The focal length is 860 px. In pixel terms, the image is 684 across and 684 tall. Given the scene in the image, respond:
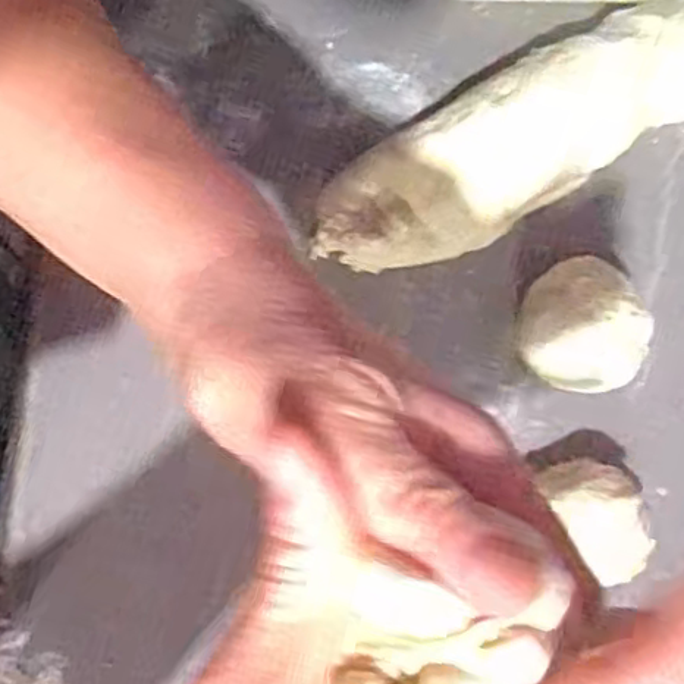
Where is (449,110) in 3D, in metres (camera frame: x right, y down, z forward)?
(0.053, -0.114, 0.409)

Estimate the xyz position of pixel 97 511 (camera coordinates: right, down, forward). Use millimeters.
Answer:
(-106, 72, 386)

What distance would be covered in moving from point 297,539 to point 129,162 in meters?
0.113

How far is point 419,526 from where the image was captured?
179mm

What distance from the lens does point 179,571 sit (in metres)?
0.384

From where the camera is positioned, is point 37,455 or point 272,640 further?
point 37,455

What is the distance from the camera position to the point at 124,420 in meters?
0.394

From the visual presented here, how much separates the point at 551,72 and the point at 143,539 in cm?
28.8

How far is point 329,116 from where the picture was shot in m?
0.431

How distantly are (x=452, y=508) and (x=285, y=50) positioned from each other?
0.325 m

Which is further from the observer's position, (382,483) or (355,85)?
(355,85)

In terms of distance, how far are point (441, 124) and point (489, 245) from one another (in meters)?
0.065

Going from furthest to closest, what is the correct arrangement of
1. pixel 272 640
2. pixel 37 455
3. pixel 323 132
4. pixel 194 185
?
pixel 323 132
pixel 37 455
pixel 194 185
pixel 272 640

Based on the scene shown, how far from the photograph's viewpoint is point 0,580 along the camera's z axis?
373 millimetres

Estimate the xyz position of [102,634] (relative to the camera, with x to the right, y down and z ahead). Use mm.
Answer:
(-98, 118, 372)

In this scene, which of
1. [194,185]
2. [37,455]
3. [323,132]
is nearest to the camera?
[194,185]

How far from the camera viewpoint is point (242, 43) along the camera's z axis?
0.436 meters

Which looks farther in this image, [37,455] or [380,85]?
[380,85]

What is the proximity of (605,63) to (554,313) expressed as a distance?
0.136m

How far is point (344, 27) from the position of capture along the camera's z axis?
17.57 inches

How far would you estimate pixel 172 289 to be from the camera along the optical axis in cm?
21.8

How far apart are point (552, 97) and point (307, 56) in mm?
130

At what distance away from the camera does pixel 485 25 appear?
451mm
